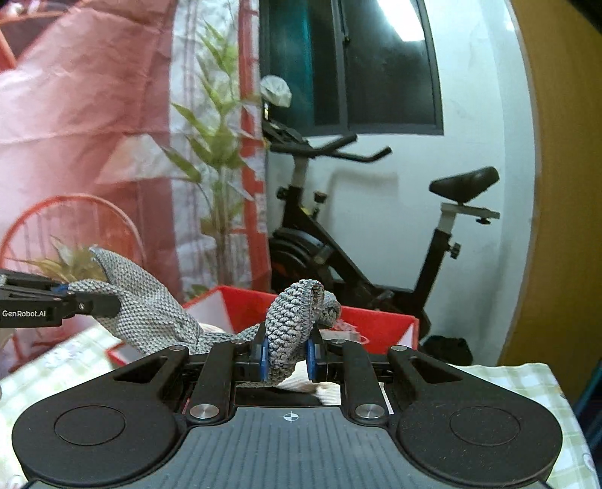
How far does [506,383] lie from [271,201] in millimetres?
1136

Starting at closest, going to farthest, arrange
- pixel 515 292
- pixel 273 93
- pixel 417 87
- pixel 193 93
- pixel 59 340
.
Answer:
pixel 59 340 < pixel 515 292 < pixel 193 93 < pixel 417 87 < pixel 273 93

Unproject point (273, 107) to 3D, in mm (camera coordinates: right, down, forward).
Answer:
(-82, -892, 1432)

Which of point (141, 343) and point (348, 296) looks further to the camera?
point (348, 296)

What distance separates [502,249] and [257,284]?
3.256ft

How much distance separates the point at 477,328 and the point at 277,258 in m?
0.98

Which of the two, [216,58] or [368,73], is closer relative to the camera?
[216,58]

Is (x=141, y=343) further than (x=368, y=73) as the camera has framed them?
No

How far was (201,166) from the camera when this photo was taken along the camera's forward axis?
80.1 centimetres

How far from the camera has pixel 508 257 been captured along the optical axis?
0.76 metres

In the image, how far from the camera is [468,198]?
2.287 ft

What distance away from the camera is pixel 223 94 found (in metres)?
0.80

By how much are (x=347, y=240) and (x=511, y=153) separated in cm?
85.2

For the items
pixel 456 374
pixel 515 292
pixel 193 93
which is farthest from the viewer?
pixel 193 93

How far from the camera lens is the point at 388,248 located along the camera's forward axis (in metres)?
1.22

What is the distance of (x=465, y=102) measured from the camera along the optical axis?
2.773ft

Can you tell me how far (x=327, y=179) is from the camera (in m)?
1.32

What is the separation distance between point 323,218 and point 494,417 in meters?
1.36

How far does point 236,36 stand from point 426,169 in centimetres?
93.0

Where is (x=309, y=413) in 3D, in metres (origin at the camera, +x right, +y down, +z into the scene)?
(0.005, 0.034, 0.057)

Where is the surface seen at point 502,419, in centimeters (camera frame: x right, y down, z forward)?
(5.0, 3.6, 4.3)

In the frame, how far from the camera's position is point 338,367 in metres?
0.09

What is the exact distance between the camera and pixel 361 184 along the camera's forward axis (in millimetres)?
1226
